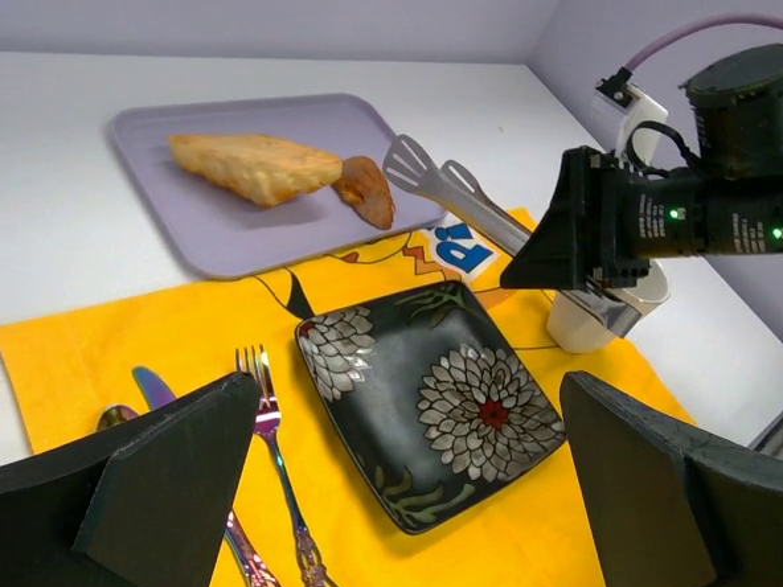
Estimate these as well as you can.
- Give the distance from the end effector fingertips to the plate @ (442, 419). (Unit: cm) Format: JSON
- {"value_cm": 30}
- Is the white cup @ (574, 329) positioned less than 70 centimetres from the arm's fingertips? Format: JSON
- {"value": true}
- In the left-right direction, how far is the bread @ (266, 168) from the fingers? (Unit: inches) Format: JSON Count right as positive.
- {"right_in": -5}
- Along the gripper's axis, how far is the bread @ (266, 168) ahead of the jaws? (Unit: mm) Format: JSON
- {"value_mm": 321}
